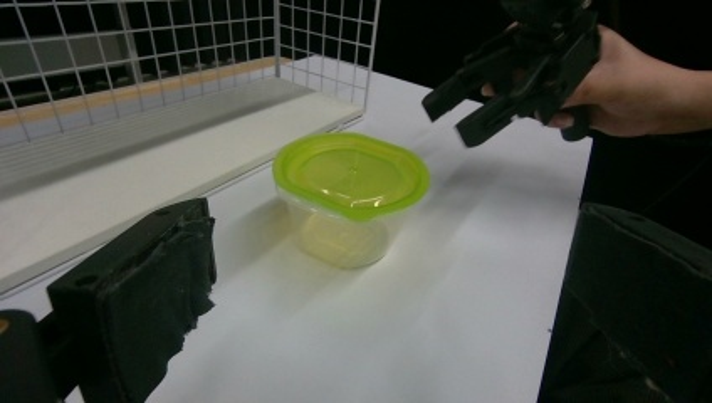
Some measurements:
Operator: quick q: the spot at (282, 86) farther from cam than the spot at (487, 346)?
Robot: Yes.
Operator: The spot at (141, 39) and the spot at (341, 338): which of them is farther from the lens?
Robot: The spot at (141, 39).
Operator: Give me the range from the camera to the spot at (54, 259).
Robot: 220 mm.
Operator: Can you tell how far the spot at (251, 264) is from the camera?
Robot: 249 mm.
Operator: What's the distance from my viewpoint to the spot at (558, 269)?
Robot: 282 mm.
